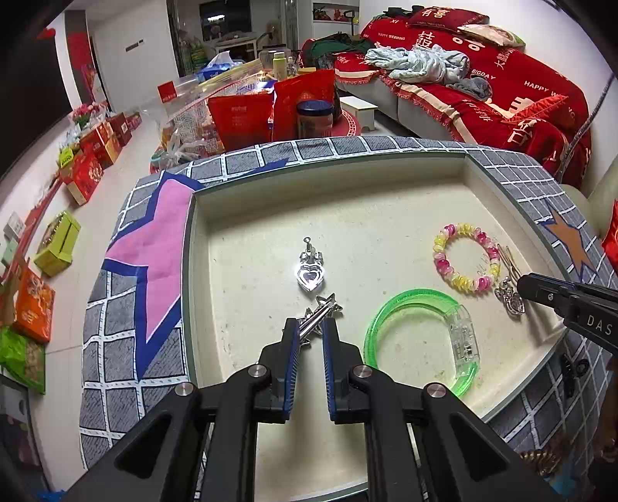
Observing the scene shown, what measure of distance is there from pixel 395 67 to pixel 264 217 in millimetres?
1502

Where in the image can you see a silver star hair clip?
(323, 311)

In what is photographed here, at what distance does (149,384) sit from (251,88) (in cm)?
82.1

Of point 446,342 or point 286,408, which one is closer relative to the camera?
point 286,408

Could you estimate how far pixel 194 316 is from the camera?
0.399 feet

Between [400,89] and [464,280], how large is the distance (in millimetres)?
1421

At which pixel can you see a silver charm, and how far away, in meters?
[510, 297], 0.141 meters

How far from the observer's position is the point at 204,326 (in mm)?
130

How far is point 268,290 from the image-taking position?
0.513 ft

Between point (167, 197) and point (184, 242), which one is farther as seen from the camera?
point (167, 197)

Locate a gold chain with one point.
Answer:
[541,460]

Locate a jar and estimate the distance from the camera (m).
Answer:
[315, 116], 0.491 m

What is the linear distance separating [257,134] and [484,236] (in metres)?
0.52

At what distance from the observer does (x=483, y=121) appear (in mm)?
694

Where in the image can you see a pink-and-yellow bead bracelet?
[466,261]

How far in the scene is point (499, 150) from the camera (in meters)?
0.30

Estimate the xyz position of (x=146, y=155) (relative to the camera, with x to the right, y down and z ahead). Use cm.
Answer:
(-136.8, -90.4, 146.6)

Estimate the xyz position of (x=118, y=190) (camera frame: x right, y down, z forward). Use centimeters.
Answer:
(-135.3, -51.5, 120.5)

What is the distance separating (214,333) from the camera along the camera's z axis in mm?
139

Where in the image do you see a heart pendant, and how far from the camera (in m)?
(309, 275), 0.156 m

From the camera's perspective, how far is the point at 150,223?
19.4cm

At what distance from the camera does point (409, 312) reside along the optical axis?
0.467 ft

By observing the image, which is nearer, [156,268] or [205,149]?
[156,268]
